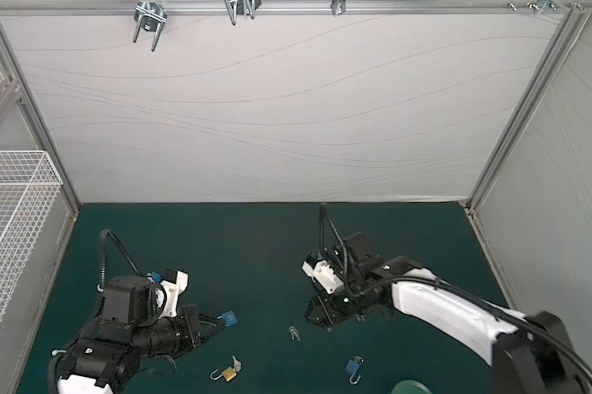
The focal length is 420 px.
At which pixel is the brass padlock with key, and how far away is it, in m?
(229, 374), 0.902 m
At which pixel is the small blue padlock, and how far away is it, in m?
(353, 366), 0.917 m
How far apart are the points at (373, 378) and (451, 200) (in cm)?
66.6
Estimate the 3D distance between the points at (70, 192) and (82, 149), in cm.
14.9
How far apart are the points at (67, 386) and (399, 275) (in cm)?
48.6
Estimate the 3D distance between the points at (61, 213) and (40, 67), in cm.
42.7
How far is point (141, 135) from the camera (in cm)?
107.6
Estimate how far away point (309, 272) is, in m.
0.853
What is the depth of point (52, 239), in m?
1.196
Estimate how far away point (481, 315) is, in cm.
53.4
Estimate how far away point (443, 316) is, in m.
0.564
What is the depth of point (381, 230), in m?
1.203
